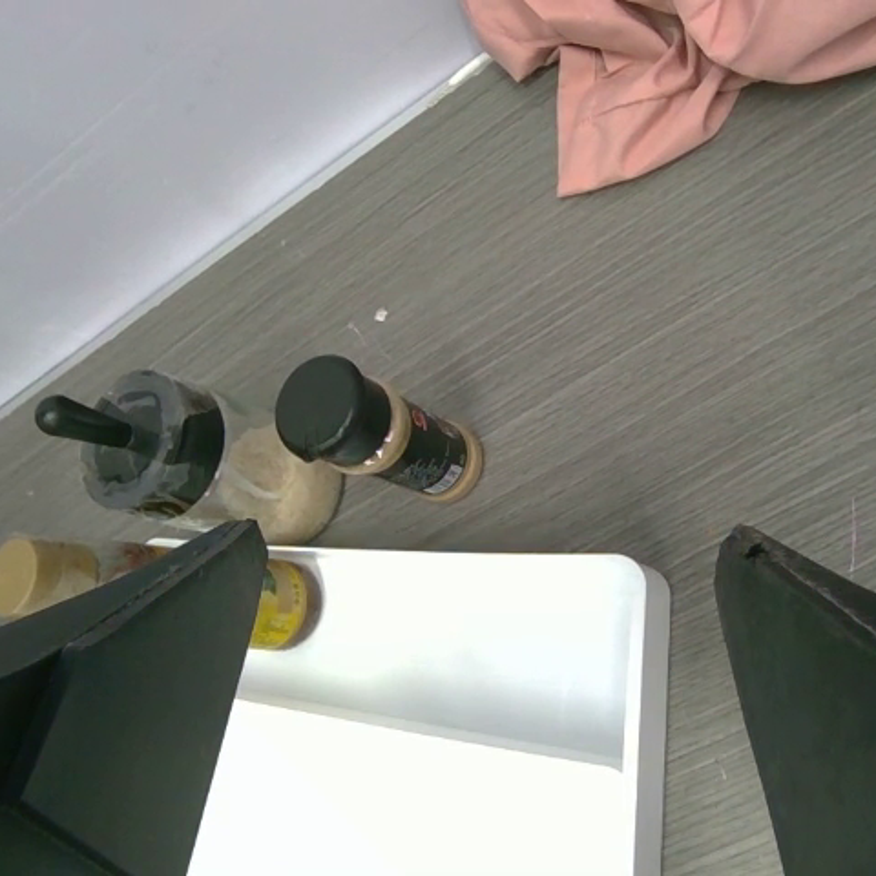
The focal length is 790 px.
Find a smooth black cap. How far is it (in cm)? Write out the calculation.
Location: (333, 402)
Endpoints: (276, 410), (391, 410)
Size in pixels = 391 - 276 = 115 px
True size ~ 4.4 cm
Depth = focal length * true size / size in pixels = 790 * 4.4 / 115 = 30.2 cm
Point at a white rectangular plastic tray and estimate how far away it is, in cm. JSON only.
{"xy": [446, 738], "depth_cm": 33.3}
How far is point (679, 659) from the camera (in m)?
0.318
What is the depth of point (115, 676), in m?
0.094
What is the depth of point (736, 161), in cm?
36.0
